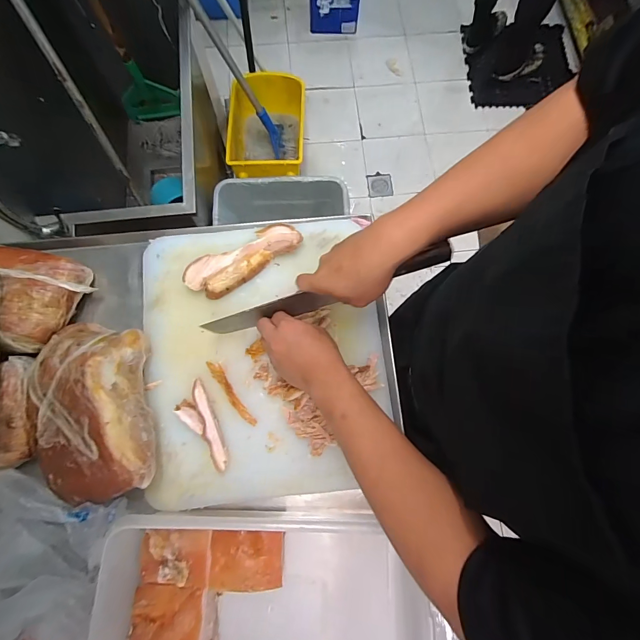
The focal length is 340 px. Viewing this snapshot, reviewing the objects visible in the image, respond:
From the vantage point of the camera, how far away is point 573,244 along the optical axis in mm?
167

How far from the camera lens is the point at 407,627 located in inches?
18.94

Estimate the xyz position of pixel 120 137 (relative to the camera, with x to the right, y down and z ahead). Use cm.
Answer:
(-66.2, -60.5, 113.4)

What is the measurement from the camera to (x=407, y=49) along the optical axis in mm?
1642

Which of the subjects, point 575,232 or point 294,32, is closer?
point 575,232

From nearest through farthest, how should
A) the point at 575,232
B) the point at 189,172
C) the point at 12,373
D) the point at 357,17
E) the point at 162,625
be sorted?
the point at 575,232 < the point at 162,625 < the point at 12,373 < the point at 189,172 < the point at 357,17

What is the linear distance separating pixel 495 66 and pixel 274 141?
1.171 metres

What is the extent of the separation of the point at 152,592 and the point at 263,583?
0.133 meters

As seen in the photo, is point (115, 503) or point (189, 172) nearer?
point (115, 503)

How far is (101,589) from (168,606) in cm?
7.9

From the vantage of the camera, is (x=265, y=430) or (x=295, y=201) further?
(x=295, y=201)

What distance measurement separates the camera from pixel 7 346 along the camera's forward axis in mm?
476

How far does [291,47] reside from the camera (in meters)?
1.666

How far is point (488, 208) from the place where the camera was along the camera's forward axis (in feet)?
1.056

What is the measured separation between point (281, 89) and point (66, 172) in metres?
0.817

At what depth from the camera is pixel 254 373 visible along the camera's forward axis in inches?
19.39

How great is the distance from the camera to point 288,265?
0.522m

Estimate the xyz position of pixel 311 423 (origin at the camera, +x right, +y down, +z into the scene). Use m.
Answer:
(-0.012, 0.140, 0.461)

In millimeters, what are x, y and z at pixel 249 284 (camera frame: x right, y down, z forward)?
(-108, -54, 523)

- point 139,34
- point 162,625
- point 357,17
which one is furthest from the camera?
point 357,17

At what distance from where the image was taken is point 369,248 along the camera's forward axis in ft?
1.174

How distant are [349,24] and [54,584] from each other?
2192 mm

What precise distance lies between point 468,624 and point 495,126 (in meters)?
1.850
